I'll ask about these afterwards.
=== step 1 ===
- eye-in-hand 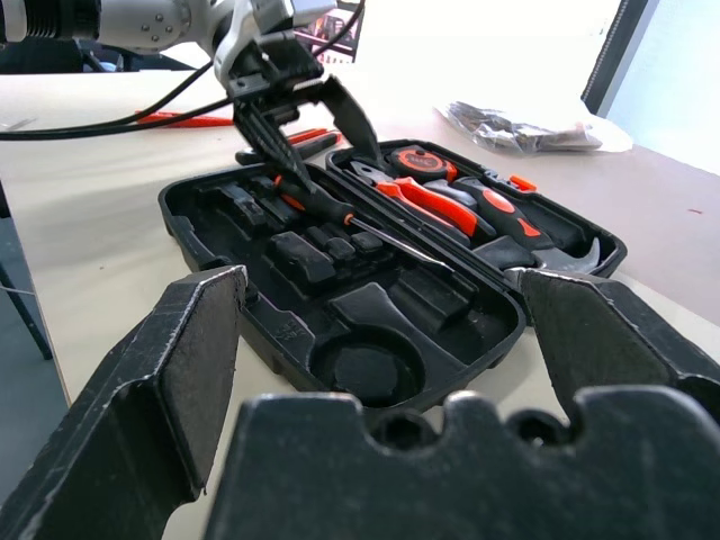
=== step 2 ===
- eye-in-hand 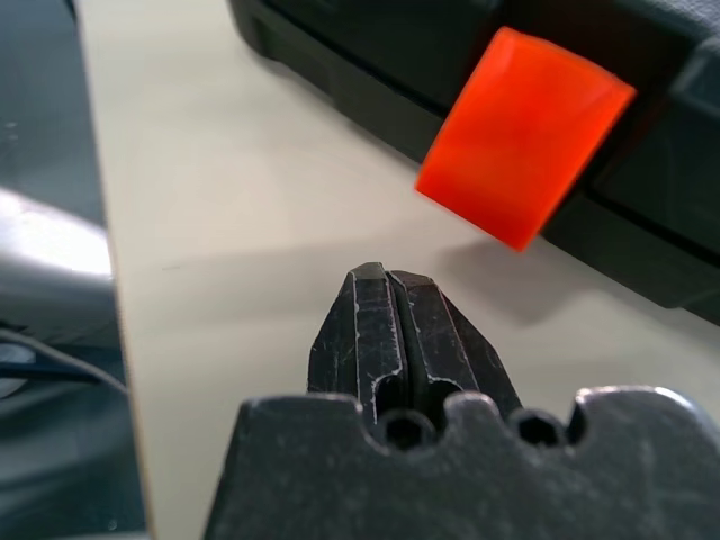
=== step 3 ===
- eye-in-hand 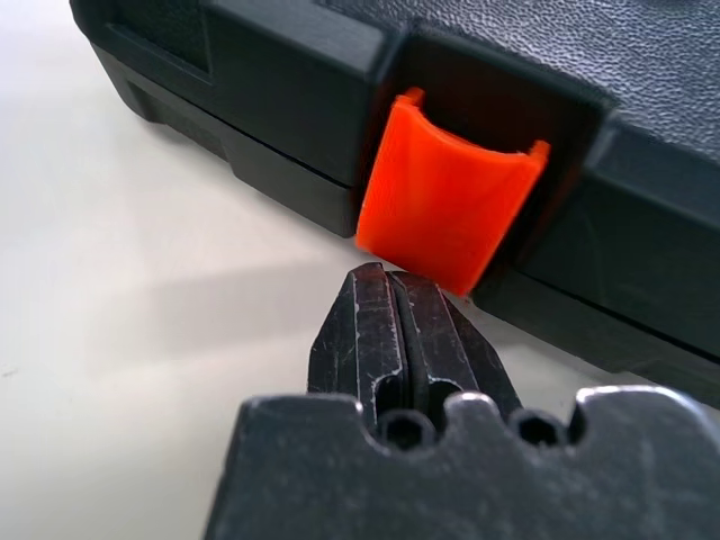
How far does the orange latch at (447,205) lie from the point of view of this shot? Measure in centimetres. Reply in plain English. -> About 7.9 centimeters.
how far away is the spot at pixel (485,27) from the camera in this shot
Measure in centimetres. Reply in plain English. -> The depth is 6.9 centimeters.
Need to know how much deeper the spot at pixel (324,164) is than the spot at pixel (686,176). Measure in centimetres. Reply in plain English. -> Looks like 3.1 centimeters.
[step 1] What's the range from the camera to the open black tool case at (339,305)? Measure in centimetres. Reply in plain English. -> It's roughly 23.9 centimeters from the lens.
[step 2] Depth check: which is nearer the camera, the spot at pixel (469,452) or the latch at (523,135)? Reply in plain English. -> The spot at pixel (469,452) is nearer the lens.
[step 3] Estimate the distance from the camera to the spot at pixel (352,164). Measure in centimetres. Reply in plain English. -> It's 8.8 centimeters away.
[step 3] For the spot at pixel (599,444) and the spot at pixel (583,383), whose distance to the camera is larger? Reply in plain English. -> Farther: the spot at pixel (583,383)
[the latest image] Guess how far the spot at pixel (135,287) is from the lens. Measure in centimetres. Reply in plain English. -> It's 11.6 centimeters away.
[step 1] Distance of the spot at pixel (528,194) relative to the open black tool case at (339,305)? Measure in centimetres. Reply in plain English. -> It comes to 23.4 centimeters.
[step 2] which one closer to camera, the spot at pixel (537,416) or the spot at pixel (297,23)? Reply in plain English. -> The spot at pixel (537,416) is nearer the lens.
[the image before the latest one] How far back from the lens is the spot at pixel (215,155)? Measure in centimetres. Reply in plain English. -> 15.6 centimeters or so.
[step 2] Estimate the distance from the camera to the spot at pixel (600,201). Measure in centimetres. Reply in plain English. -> It's 11.0 centimeters away.
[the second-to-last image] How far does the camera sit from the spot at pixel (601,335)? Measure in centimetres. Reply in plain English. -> Roughly 12.0 centimeters from the viewpoint.
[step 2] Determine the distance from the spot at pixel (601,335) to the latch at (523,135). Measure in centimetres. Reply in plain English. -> I'd say 6.4 centimeters.
